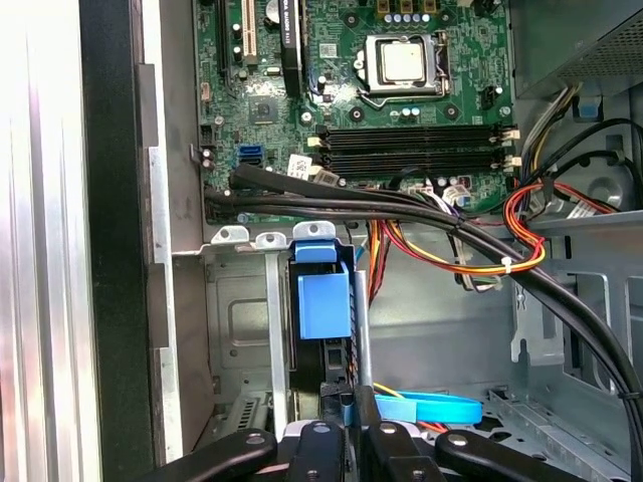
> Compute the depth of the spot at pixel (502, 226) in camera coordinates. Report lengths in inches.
roughly 12.0 inches
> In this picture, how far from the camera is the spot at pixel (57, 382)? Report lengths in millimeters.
roughly 310 millimeters
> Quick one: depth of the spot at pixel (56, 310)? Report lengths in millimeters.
roughly 310 millimeters
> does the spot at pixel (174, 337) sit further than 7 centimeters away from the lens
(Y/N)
Y
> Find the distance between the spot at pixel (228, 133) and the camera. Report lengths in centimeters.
roughly 30.1 centimeters
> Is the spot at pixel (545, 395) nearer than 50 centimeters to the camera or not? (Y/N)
Y
